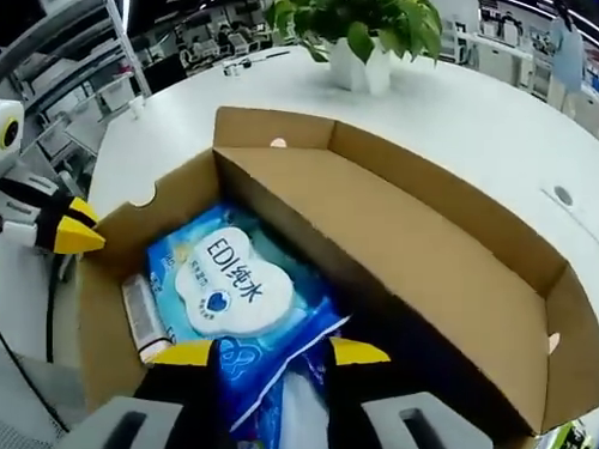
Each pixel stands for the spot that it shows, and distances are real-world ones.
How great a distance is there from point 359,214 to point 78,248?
213 millimetres

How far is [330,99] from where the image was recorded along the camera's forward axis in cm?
47.3

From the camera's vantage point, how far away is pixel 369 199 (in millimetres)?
183

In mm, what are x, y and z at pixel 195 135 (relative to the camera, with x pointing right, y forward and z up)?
(-213, 474, 188)

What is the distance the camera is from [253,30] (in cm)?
403.1

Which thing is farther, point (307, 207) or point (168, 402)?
point (307, 207)

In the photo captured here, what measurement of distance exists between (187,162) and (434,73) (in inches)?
28.69

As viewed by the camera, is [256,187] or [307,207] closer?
[307,207]

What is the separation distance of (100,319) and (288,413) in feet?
0.469

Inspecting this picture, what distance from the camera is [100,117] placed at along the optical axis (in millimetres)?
1465

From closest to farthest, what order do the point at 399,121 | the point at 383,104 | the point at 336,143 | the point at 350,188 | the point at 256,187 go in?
the point at 256,187, the point at 350,188, the point at 336,143, the point at 399,121, the point at 383,104

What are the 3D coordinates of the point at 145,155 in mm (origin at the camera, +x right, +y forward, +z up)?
(-342, 478, 161)

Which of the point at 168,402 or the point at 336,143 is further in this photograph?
the point at 336,143

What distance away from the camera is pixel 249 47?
3.932 metres

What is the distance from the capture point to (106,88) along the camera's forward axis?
1.344 m

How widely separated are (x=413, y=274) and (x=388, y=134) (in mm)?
295

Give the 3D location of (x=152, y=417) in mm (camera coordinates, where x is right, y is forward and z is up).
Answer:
(-39, 46, -55)

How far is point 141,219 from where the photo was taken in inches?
7.55

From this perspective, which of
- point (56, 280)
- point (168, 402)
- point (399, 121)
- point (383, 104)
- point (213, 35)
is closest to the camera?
point (168, 402)

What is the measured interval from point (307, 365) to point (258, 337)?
38mm

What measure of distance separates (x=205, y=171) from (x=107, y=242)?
11.3 centimetres

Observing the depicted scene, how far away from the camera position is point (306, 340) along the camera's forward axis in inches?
4.71

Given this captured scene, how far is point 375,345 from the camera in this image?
0.119 m
